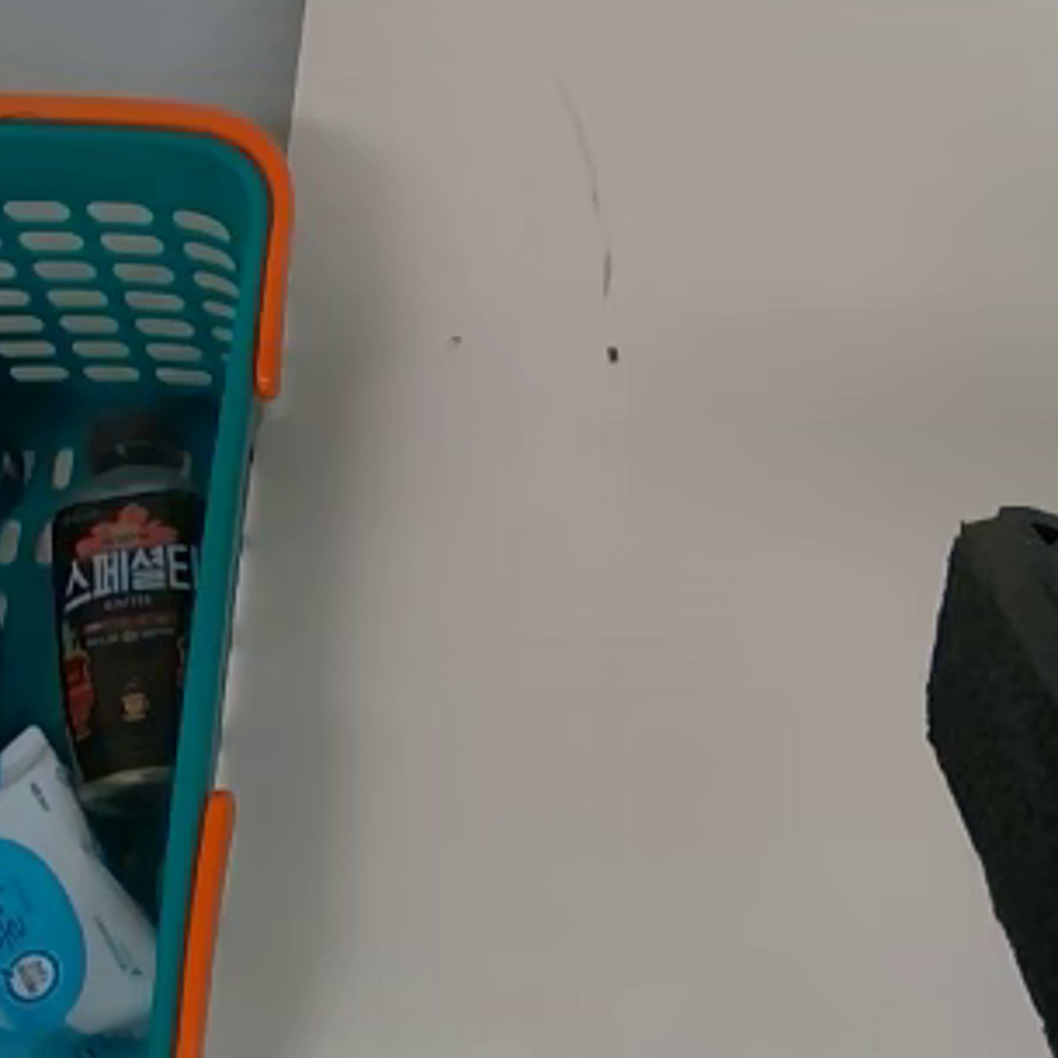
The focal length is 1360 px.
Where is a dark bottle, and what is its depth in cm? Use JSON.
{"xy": [123, 539], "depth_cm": 53.8}
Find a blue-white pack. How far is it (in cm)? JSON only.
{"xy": [8, 910], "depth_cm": 48.9}
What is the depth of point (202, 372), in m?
0.612
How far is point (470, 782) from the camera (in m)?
0.430
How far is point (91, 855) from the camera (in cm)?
50.6
